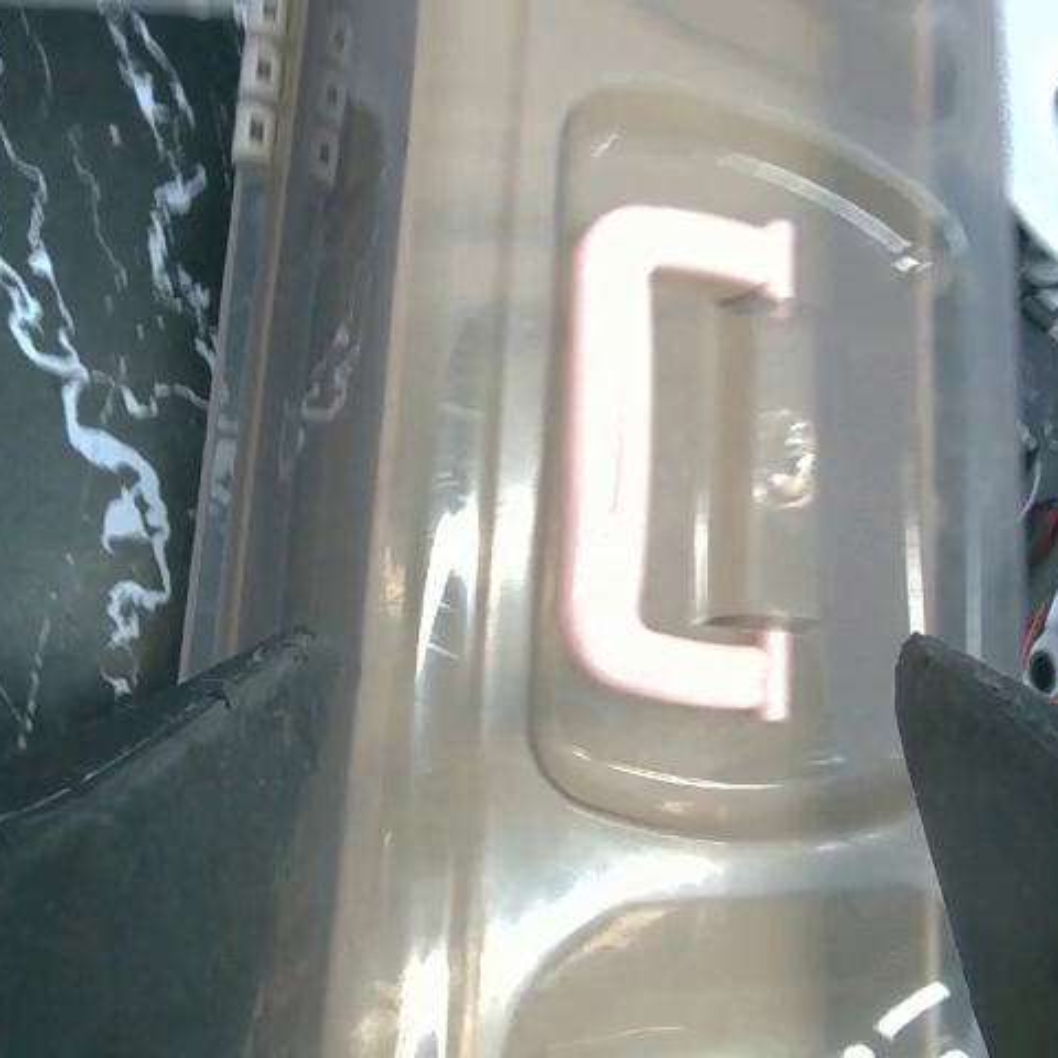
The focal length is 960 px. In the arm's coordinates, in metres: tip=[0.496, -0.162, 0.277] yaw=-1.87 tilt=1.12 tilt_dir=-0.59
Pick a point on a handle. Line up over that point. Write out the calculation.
Handle: at (646, 241)
Going straight down, the gripper lands at: (493, 658)
Offset right in the picture ~ 0.033 m
Offset up in the picture ~ 0.095 m
Picture right, in the arm's axes = (cos(yaw), sin(yaw)) = (cos(-1.87), sin(-1.87)) = (-0.295, -0.956)
Picture up, in the arm's axes = (-sin(yaw), cos(yaw)) = (0.956, -0.295)
Move = offset right * picture right + offset up * picture up = 0.033 * (-0.295, -0.956) + 0.095 * (0.956, -0.295) = (0.081, -0.060) m
Goal = tip + move = (0.496, -0.162) + (0.081, -0.060) = (0.577, -0.222) m
Length of the move = sqrt(0.081**2 + (-0.060)**2) = 0.101 m
Lined up before moving (within 0.02 m)? 0.101 >= 0.02, so no
